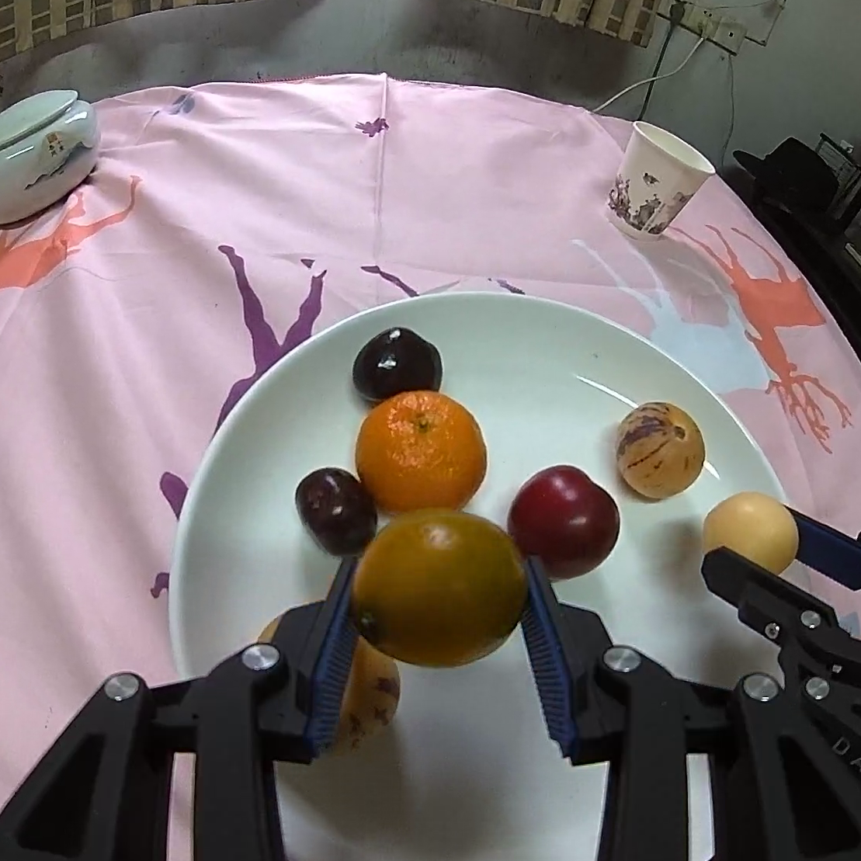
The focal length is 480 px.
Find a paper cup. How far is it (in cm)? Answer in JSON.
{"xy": [661, 172], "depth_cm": 27.7}
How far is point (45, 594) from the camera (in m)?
0.136
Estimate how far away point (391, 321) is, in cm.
19.4
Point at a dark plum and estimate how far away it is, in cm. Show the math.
Location: (398, 361)
Edge pixels: (352, 372), (438, 354)
Apparent span = sqrt((438 - 352)**2 + (372 - 354)**2) = 88 px
Actual span ~ 3.4 cm
Distance = focal length * actual span / apparent span = 480 * 3.4 / 88 = 18.5 cm
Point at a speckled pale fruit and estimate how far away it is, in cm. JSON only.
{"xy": [661, 453], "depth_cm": 17.9}
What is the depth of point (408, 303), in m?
0.198
